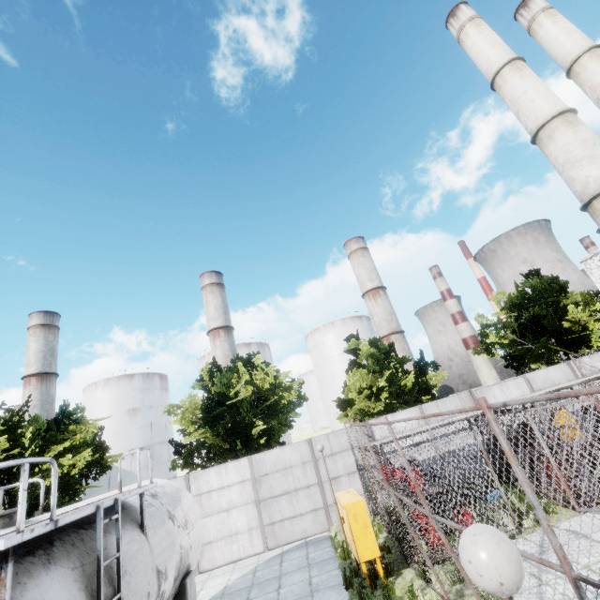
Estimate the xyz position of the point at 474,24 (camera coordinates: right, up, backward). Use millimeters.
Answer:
(14306, 22514, -24547)

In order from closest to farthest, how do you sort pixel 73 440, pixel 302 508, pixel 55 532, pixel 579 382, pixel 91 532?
pixel 55 532
pixel 91 532
pixel 579 382
pixel 302 508
pixel 73 440

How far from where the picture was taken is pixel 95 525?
5.37m

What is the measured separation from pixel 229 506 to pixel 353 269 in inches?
2480

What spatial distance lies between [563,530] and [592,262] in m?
11.9

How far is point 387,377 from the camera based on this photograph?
16.7 m

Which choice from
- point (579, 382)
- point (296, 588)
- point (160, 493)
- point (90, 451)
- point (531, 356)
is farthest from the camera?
point (531, 356)

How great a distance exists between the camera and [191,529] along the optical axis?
8.14 metres

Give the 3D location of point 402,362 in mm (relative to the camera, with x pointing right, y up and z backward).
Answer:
(5913, -3591, -17281)

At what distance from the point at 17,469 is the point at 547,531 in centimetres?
1869

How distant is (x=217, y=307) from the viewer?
217ft

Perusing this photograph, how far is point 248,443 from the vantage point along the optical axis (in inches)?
666

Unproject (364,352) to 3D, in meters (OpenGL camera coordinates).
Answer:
(3.88, -3.20, -18.14)

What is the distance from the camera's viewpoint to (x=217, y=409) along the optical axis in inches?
701

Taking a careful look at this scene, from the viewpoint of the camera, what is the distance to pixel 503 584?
1574mm

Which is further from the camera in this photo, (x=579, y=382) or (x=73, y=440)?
(x=73, y=440)

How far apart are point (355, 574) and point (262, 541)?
229 inches

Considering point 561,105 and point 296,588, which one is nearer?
point 296,588

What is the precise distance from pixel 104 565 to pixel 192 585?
14.4ft

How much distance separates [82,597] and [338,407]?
48.3 feet

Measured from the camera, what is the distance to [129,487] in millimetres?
8023

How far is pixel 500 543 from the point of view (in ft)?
5.46

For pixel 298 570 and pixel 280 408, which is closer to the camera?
pixel 298 570
